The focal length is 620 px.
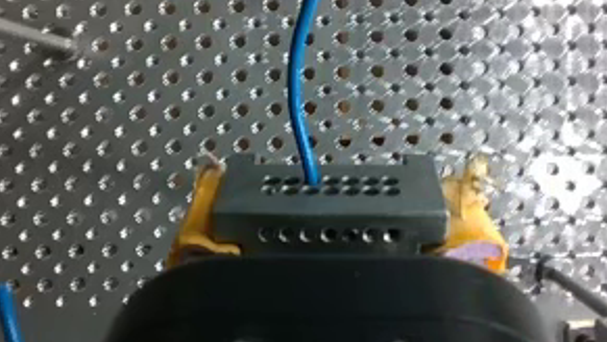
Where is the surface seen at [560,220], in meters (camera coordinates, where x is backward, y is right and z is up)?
(-0.362, 0.150, -0.029)

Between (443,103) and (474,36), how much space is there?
42 mm

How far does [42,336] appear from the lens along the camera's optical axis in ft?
1.27

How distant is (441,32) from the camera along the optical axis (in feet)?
1.19

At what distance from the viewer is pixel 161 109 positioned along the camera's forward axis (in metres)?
0.37

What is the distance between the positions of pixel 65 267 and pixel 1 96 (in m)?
0.11

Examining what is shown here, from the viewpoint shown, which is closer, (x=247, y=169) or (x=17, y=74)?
(x=247, y=169)

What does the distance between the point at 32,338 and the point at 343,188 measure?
1.090 ft

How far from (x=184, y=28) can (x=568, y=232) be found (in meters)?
0.26

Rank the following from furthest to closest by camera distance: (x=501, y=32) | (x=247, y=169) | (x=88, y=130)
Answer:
(x=88, y=130) > (x=501, y=32) > (x=247, y=169)

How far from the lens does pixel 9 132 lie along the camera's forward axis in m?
0.38

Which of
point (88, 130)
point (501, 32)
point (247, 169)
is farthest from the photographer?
point (88, 130)

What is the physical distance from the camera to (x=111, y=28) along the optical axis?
1.212 ft

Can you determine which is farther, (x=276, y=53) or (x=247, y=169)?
(x=276, y=53)

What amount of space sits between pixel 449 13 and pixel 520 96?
0.06 m

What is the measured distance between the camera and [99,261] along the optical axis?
38.0cm

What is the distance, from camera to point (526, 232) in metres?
0.36

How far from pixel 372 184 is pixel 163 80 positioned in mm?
272

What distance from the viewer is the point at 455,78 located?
0.36 metres

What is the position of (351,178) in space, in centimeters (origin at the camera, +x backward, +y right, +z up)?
(-12.2, 0.9, -0.1)

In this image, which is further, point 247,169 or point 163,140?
point 163,140

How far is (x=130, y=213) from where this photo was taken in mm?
377

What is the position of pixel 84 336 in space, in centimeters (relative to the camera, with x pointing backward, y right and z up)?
(-38.4, -13.1, -9.9)
